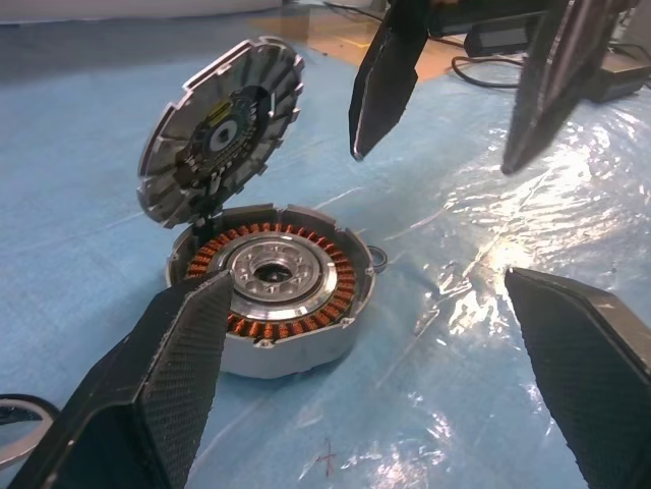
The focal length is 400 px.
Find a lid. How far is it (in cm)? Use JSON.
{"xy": [214, 138], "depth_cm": 16.4}
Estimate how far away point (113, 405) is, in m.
0.06
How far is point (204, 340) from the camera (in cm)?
8.4
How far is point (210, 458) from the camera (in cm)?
14.2
